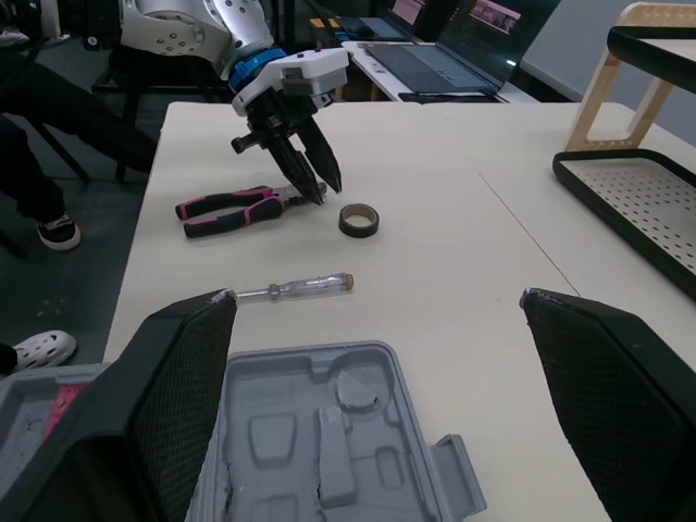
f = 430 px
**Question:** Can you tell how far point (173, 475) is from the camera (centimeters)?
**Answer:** 6.6

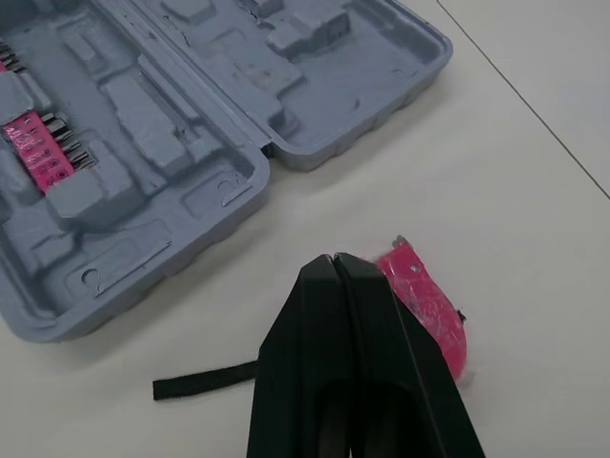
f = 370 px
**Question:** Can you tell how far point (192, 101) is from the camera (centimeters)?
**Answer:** 18.3

